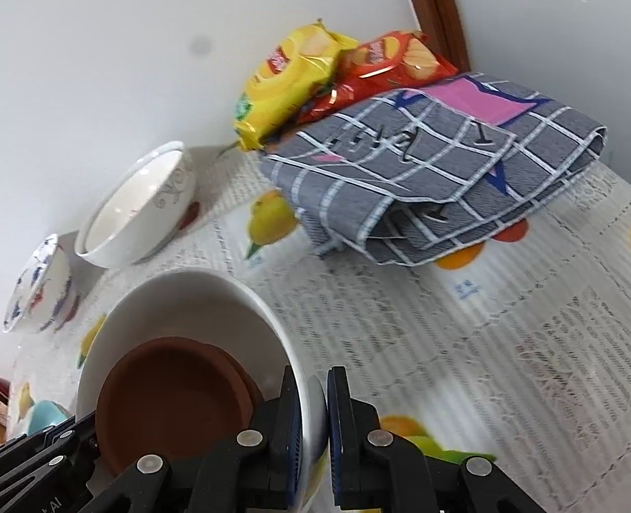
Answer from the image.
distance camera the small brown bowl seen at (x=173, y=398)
11 cm.
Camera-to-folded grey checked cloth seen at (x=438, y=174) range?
22 cm.
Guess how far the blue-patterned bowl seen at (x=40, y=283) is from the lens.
31 cm.
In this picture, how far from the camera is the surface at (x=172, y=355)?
11 cm.
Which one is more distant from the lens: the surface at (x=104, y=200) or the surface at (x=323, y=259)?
The surface at (x=104, y=200).
